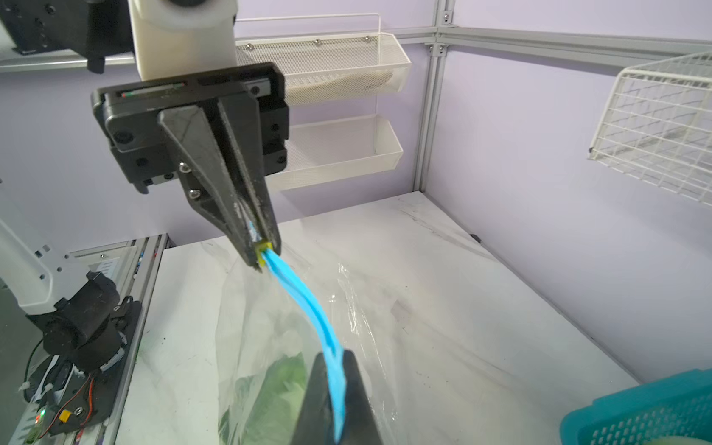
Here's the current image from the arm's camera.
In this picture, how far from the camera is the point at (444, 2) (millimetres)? Around 646 millimetres.
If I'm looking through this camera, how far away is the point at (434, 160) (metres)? Around 0.839 metres.
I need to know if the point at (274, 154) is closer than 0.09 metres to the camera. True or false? False
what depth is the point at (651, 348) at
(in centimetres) Looks like 46.1 centimetres.
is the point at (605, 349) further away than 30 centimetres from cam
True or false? True
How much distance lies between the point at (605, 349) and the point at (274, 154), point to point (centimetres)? It's about 61.5 centimetres.
